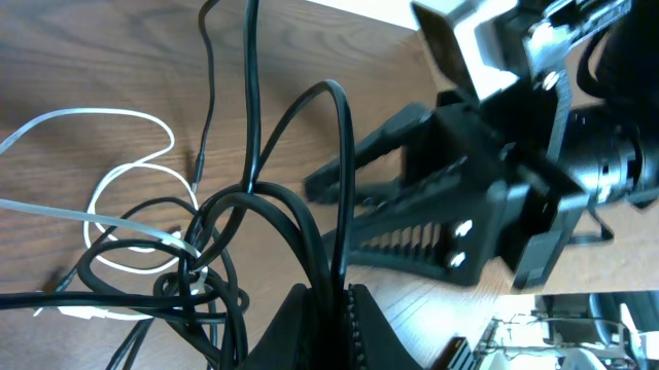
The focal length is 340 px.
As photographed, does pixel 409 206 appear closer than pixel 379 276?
Yes

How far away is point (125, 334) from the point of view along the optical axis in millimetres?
306

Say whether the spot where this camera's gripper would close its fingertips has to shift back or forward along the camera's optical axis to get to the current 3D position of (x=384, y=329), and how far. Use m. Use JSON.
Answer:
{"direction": "back", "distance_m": 0.028}

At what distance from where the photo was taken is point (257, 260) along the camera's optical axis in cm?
42.3

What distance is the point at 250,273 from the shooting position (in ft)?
1.344

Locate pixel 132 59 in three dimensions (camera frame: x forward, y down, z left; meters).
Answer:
(0.375, -0.143, 0.226)

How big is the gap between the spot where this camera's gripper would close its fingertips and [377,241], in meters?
0.059

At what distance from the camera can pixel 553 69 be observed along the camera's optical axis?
0.118 m

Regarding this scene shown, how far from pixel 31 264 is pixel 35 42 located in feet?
0.684

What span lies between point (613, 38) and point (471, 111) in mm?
66

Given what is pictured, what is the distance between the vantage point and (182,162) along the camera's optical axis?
1.265ft

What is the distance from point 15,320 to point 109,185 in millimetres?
129

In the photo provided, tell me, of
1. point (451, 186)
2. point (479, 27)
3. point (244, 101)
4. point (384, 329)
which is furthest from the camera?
point (244, 101)

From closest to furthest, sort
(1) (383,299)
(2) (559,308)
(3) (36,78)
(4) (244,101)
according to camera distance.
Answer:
(3) (36,78) < (4) (244,101) < (1) (383,299) < (2) (559,308)

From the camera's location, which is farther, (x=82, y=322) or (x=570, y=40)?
(x=82, y=322)

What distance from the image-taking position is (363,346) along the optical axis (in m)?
0.062

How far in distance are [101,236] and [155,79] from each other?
0.192 metres

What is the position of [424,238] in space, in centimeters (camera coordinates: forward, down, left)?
(15.2, 2.4, -4.2)

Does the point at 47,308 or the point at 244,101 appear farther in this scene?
the point at 244,101

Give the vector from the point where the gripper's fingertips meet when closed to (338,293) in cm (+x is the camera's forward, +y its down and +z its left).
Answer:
(-1.1, -0.6, -0.3)

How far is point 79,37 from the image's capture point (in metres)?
0.342

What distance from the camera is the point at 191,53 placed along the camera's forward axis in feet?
1.410

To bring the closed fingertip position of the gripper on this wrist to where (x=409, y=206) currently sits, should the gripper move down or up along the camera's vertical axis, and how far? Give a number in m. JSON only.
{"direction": "up", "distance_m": 0.025}

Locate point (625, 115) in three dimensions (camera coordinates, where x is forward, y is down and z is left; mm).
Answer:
(160, -34, -142)

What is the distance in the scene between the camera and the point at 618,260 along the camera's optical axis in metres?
0.779

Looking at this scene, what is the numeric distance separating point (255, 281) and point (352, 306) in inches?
14.17

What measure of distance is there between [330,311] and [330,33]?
0.669 metres
